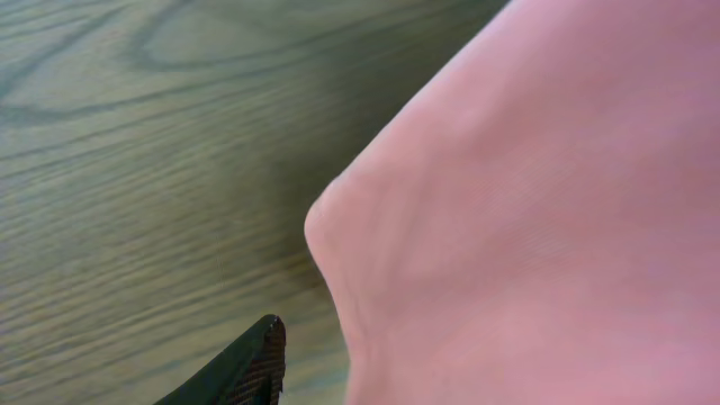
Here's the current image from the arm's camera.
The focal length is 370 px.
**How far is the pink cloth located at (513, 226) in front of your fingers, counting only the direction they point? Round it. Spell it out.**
Nine centimetres

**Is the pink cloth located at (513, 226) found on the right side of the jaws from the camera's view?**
Yes

